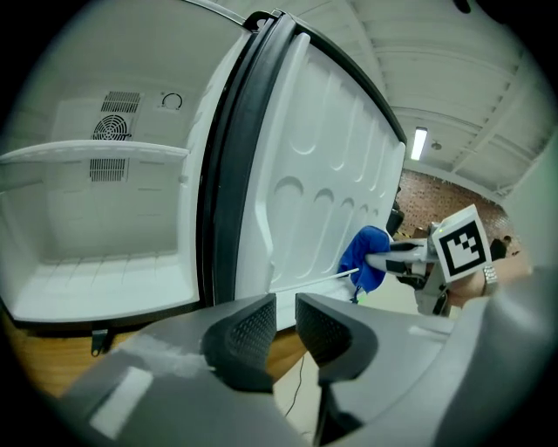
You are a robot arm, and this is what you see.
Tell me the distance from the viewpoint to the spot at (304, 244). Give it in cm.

19.5

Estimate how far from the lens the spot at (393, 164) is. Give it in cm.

25.1

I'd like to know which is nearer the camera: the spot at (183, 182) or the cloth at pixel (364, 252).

spot at (183, 182)

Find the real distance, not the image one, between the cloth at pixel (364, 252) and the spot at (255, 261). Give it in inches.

8.4

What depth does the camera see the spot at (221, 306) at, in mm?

78

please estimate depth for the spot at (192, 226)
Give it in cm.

14.5

